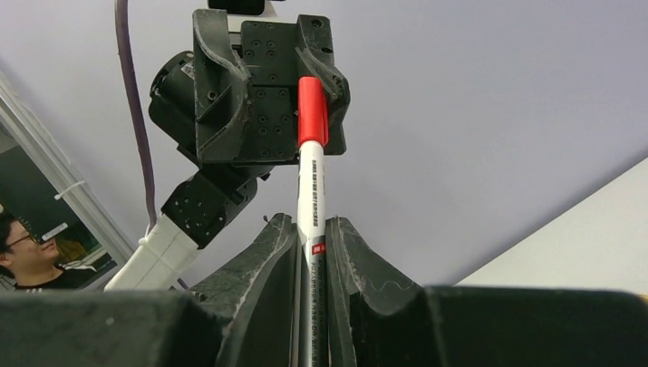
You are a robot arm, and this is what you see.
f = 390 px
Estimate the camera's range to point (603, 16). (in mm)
~666 millimeters

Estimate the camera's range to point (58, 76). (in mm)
~653 millimeters

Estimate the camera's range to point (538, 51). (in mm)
~674 millimeters

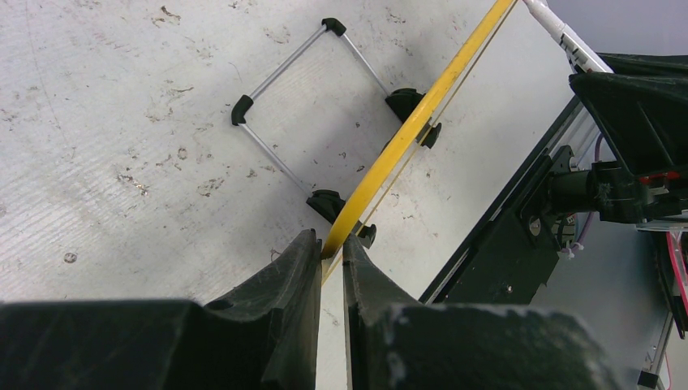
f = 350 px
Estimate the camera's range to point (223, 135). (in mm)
~284 millimeters

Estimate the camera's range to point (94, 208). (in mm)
~234 millimeters

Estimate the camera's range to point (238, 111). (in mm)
~284 millimeters

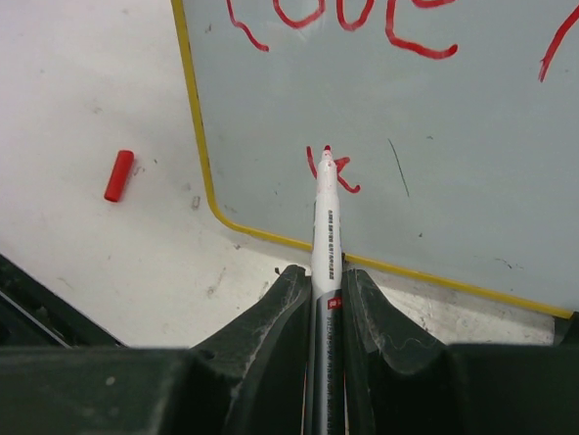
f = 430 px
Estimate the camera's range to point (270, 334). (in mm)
~85 millimeters

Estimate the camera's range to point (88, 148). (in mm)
~380 millimeters

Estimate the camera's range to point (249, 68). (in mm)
~217 millimeters

